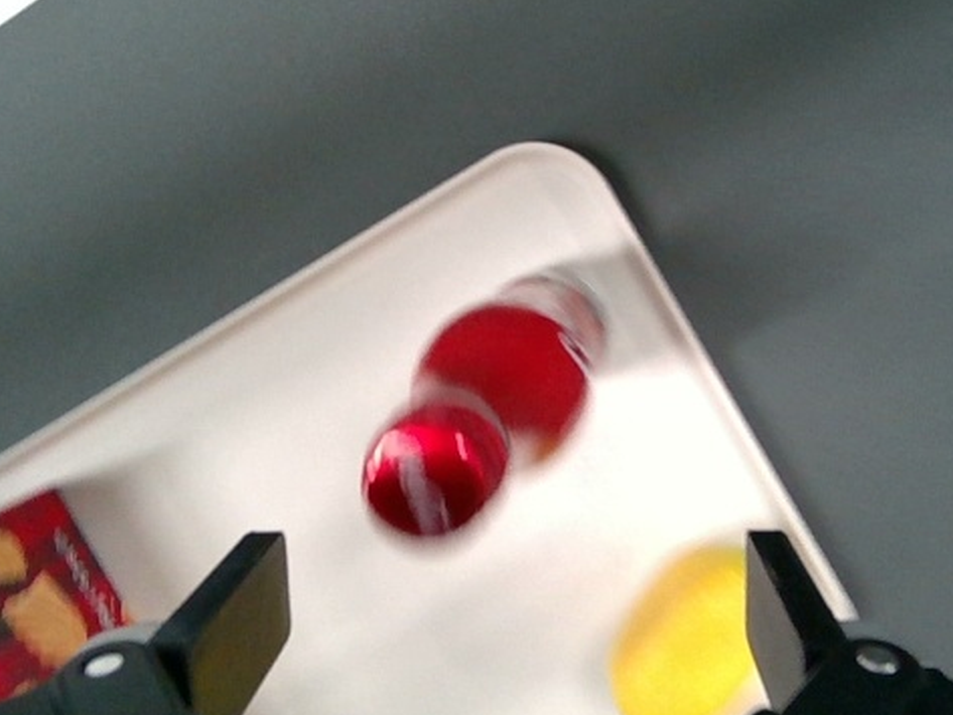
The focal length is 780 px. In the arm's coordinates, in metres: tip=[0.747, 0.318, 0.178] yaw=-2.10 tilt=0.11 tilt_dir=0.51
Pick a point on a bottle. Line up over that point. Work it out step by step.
Bottle: pixel (500, 377)
Spot straight below the gripper: (551, 437)
Error right in the picture ≈ -0.013 m
Error up in the picture ≈ 0.020 m
Picture right, in the arm's axes = (cos(yaw), sin(yaw)) = (cos(-2.10), sin(-2.10)) = (-0.505, -0.863)
Picture up, in the arm's axes = (-sin(yaw), cos(yaw)) = (0.863, -0.505)
Move = error right * picture right + error up * picture up = -0.013 * (-0.505, -0.863) + 0.020 * (0.863, -0.505) = (0.024, 0.001) m
New position = tip + move = (0.747, 0.318) + (0.024, 0.001) = (0.771, 0.319) m
Length of the move = sqrt(0.024^2 + 0.001^2) = 0.024 m
Lined up before the move (within 0.02 m)? 0.024 >= 0.02, so no
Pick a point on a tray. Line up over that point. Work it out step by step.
Tray: pixel (460, 649)
Spot straight below the gripper: (551, 437)
Error right in the picture ≈ -0.055 m
Error up in the picture ≈ -0.127 m
Picture right, in the arm's axes = (cos(yaw), sin(yaw)) = (cos(-2.10), sin(-2.10)) = (-0.505, -0.863)
Picture up, in the arm's axes = (-sin(yaw), cos(yaw)) = (0.863, -0.505)
Move = error right * picture right + error up * picture up = -0.055 * (-0.505, -0.863) + (-0.127) * (0.863, -0.505) = (-0.082, 0.112) m
New position = tip + move = (0.747, 0.318) + (-0.082, 0.112) = (0.665, 0.430) m
Length of the move = sqrt((-0.082)^2 + 0.112^2) = 0.139 m
Lined up before the move (within 0.02 m)? 0.139 >= 0.02, so no
